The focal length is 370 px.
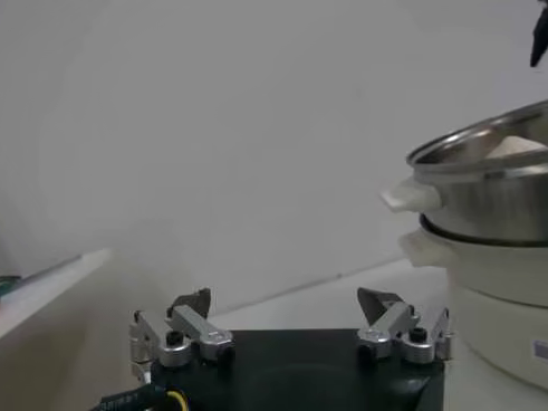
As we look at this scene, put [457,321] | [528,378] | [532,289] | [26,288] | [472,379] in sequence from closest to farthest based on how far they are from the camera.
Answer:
[532,289] < [528,378] < [472,379] < [457,321] < [26,288]

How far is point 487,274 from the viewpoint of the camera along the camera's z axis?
1.063 feet

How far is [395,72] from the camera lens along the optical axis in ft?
2.139

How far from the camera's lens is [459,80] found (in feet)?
2.127

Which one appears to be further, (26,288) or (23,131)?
(23,131)

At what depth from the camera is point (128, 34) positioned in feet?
2.172

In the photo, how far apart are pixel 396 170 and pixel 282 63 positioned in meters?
0.284

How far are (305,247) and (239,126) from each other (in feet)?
0.853

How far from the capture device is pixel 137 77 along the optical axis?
0.674m

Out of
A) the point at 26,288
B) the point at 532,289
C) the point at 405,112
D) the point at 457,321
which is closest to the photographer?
the point at 532,289

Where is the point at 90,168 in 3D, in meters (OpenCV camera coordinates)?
(-0.358, -0.073, 0.705)

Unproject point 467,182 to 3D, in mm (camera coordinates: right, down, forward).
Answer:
(160, -19, 306)

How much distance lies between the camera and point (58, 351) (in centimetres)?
77.1

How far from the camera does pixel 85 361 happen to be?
0.771m

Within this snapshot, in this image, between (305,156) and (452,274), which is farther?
(305,156)

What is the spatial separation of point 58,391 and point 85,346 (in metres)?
0.131

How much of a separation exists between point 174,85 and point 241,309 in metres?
0.443

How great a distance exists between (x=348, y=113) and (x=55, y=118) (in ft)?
1.830

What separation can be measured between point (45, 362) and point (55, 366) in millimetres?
24

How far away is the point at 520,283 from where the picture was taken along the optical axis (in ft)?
0.981

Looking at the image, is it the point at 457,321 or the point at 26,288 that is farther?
the point at 26,288

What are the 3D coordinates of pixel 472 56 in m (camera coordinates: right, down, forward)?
(0.344, -0.258, 0.640)

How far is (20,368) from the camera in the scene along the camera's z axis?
30.79 inches
